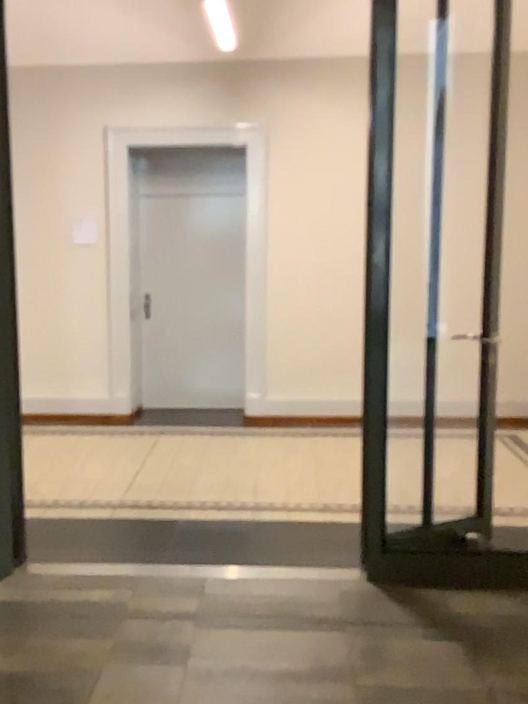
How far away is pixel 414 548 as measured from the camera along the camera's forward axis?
4.71 metres

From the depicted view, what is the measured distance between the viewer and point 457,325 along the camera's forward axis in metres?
4.92

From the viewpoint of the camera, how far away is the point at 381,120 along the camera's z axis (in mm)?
4431

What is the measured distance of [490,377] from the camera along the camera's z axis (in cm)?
490

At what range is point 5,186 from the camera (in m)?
4.44

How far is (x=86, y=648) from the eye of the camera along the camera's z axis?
374 centimetres

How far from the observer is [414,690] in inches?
135

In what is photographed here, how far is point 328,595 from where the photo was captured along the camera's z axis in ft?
14.2
